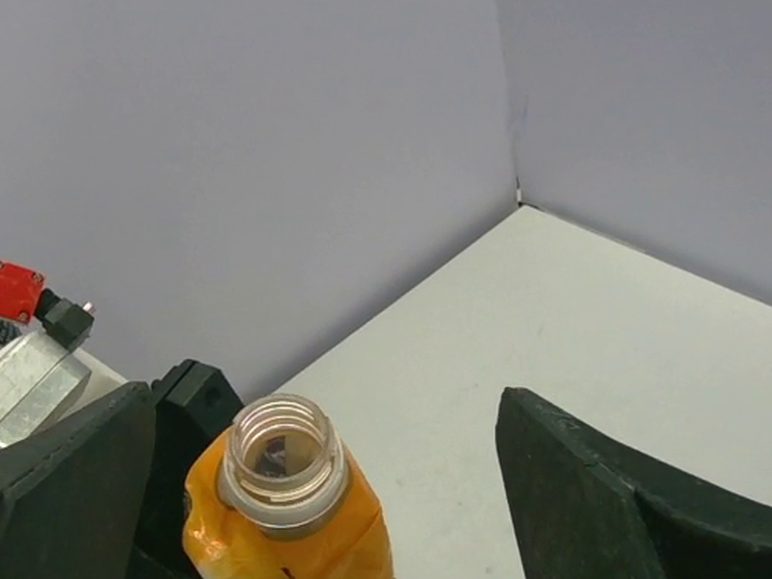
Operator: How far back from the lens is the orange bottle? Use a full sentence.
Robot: The orange bottle lies at roughly 168 millimeters from the camera.
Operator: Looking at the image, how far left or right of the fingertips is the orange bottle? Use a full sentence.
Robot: To line the gripper up with the orange bottle, it needs to move 10 millimeters left.
